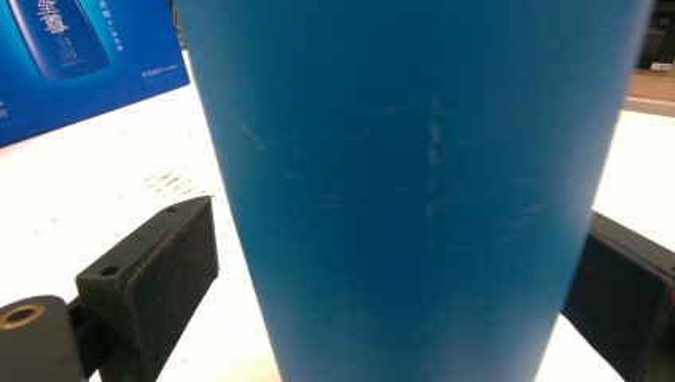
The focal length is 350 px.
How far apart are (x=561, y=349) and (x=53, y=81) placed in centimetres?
47.9

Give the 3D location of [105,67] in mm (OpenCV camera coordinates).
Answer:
(-261, -141, 389)

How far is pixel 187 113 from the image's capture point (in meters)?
0.384

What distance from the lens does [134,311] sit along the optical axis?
62mm

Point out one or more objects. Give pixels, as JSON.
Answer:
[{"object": "bottle", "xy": [414, 159]}]

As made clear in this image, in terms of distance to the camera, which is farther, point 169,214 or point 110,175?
point 110,175

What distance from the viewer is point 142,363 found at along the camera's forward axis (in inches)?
2.53

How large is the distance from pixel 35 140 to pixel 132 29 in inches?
6.33

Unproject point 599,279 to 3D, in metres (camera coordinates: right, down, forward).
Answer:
(0.051, 0.017, 0.066)

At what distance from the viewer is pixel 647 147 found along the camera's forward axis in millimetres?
258

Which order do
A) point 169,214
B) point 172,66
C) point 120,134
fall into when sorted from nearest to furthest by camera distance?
point 169,214 < point 120,134 < point 172,66

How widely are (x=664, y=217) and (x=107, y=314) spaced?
0.864 feet

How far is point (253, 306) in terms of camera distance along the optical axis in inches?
6.53

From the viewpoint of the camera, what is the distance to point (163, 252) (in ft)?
0.234

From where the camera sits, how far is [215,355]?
0.146 m

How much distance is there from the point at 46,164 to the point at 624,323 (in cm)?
39.7

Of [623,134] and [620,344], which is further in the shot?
[623,134]

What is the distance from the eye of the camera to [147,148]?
317 millimetres
